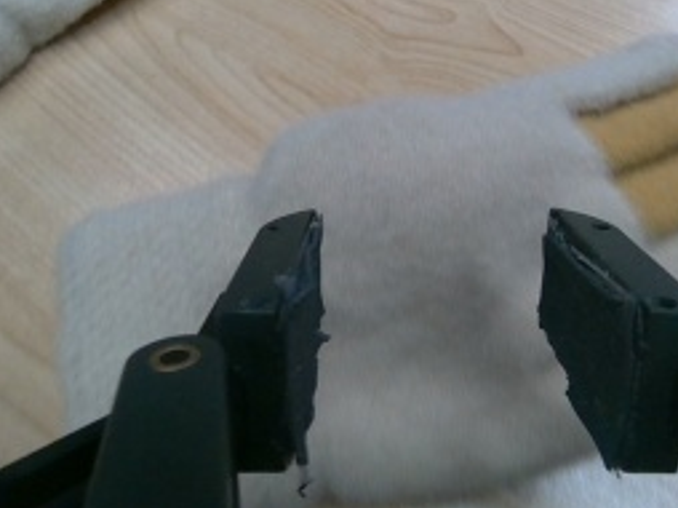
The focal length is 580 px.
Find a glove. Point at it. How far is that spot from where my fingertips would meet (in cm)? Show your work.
Where the fingertips would meet: pixel (429, 258), depth ≈ 11.2 cm
Glove: pixel (433, 177), depth ≈ 13.2 cm
Forward = object depth - fingertip depth = 13.2 - 11.2 = 2.0 cm
Right of the fingertips ≈ 0.3 cm
Down from the fingertips ≈ -1.7 cm
Straight-line distance = sqrt(forward^2 + right^2 + down^2) = sqrt(2.0^2 + 0.3^2 + (-1.7)^2) = 2.6 cm
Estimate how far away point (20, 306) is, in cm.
14.9
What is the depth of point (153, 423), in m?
0.057
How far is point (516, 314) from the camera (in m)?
0.120
